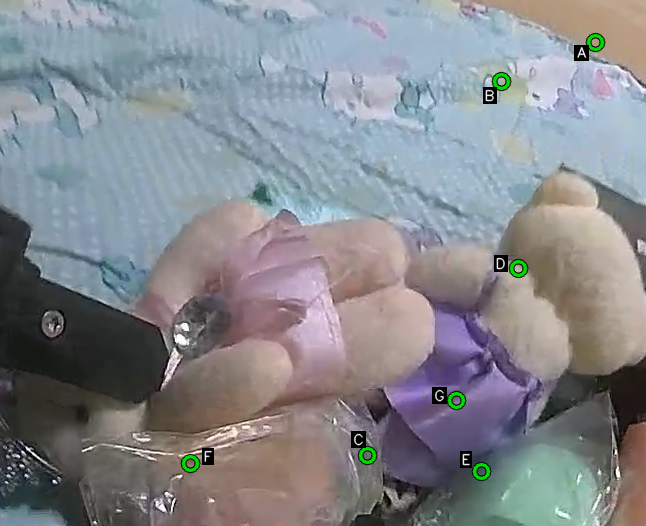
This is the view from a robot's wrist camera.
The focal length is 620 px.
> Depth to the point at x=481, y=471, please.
15.8 cm
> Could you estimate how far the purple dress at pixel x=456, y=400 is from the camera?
15.9 cm
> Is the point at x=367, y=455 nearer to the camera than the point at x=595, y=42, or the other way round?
the point at x=367, y=455
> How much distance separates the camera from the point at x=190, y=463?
10.6 cm
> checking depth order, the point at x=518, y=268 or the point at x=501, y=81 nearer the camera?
the point at x=518, y=268
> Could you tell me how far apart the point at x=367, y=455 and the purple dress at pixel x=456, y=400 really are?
3.9 cm
